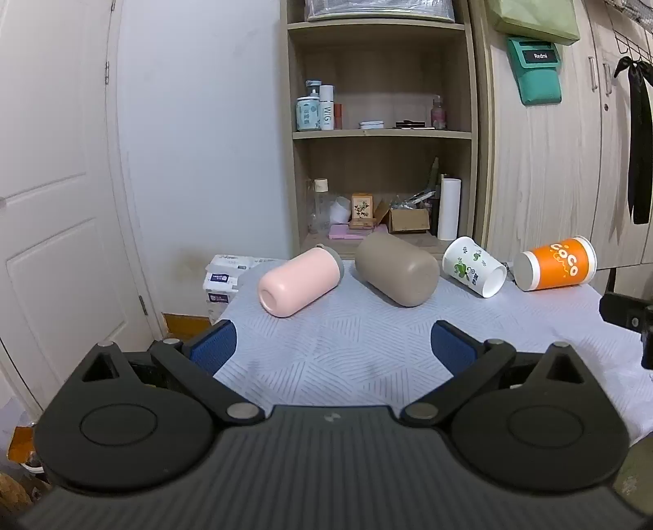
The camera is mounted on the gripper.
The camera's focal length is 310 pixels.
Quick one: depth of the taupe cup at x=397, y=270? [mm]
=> The depth of the taupe cup at x=397, y=270 is 371 millimeters.
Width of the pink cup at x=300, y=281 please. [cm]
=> Measured across, the pink cup at x=300, y=281 comes to 6.3 centimeters.
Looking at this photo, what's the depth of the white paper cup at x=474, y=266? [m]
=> The range from the camera to the white paper cup at x=474, y=266 is 0.393 meters.
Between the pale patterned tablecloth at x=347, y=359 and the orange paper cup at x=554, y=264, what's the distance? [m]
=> Between the pale patterned tablecloth at x=347, y=359 and the orange paper cup at x=554, y=264, the distance is 0.342 meters.
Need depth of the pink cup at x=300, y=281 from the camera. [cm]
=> The camera is separated from the pink cup at x=300, y=281 by 38.0 centimeters.
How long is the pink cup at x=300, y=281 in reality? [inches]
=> The estimate for the length of the pink cup at x=300, y=281 is 4.9 inches.
